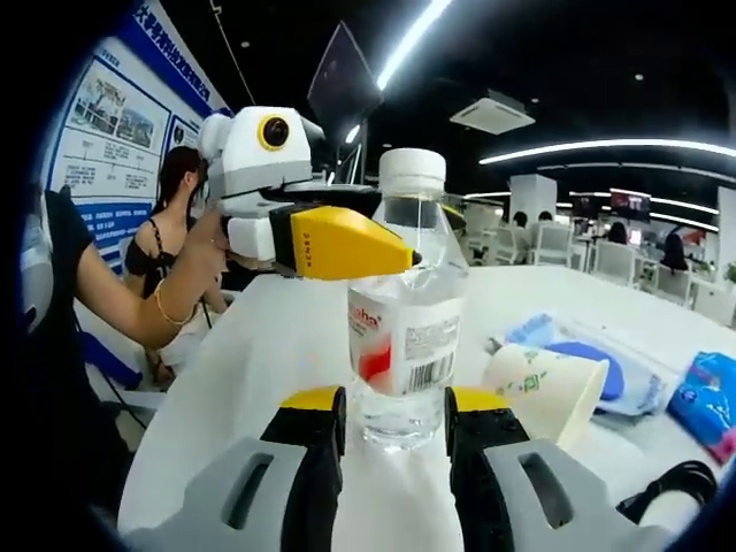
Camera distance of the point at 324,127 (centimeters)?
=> It's about 100.9 centimeters away.
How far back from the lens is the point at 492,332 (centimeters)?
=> Approximately 31.9 centimeters.
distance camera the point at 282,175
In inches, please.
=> That's 6.0 inches.
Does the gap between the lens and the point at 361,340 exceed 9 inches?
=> Nope.
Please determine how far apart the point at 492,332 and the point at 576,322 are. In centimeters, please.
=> About 18.6 centimeters, straight-line.
